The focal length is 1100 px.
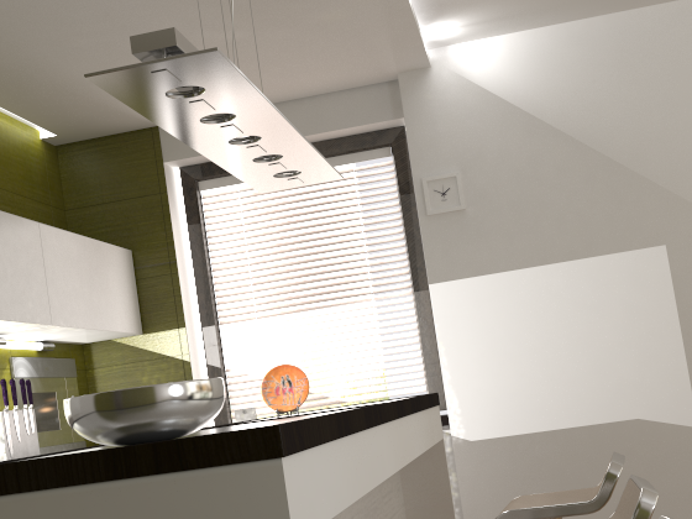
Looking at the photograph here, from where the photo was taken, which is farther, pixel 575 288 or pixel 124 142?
pixel 124 142

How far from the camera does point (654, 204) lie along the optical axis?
506 centimetres

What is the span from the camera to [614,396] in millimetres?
5004

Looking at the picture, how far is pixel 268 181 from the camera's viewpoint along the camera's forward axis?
402 centimetres

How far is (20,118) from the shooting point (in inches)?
208

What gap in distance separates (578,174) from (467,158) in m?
0.52

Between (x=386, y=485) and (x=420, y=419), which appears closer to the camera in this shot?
(x=420, y=419)

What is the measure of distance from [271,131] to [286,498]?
1.77 meters

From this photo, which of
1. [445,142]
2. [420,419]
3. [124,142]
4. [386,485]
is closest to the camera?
[420,419]

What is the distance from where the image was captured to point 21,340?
4.91 metres

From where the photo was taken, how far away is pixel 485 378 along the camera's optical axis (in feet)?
16.8

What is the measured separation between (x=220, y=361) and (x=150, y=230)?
757mm

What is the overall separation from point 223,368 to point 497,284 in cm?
149

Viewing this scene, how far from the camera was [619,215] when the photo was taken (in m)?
5.08

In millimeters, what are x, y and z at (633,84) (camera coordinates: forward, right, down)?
(5135, 1322, -800)

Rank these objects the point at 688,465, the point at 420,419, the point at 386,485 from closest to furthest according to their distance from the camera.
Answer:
1. the point at 420,419
2. the point at 386,485
3. the point at 688,465

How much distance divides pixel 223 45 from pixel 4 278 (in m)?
1.30

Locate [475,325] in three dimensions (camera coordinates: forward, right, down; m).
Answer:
(5.14, 0.61, 0.31)

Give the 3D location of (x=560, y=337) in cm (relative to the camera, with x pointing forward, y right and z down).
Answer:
(507, 99, 36)

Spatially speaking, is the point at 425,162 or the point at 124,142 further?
the point at 124,142

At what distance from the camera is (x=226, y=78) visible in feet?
9.02

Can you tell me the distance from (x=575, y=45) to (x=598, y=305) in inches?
48.0

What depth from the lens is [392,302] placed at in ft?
18.1
